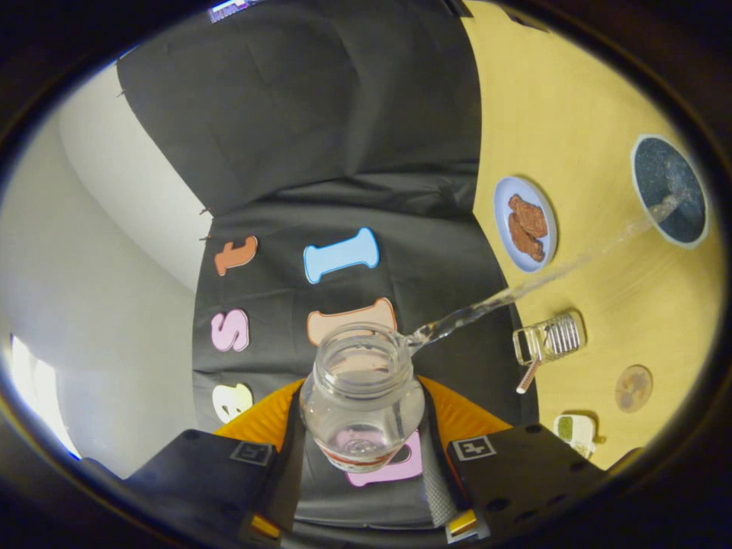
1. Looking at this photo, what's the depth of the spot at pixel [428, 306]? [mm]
Depth: 745mm.
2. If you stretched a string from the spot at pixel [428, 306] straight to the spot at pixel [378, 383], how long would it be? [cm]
Close to 67.7cm.
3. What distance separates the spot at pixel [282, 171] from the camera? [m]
1.210m or so.
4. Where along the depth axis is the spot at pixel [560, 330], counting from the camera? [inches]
Roughly 11.5in from the viewpoint.
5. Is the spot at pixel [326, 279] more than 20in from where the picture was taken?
Yes.
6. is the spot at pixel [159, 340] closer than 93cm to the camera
No.
